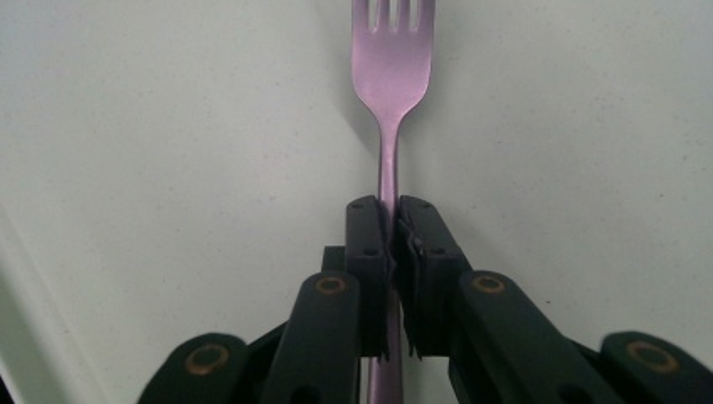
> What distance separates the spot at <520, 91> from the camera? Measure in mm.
119 millimeters
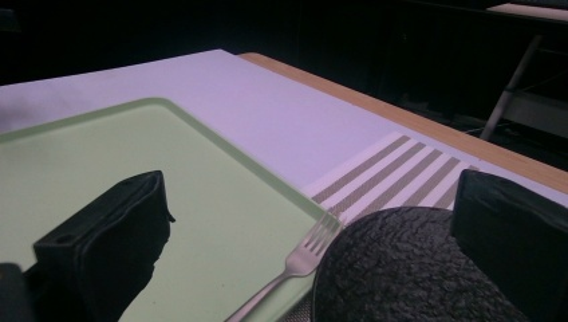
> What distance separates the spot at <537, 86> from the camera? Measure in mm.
1367 millimeters
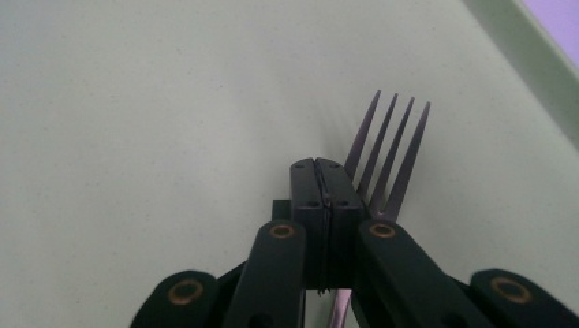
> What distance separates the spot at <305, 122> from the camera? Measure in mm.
123 millimeters
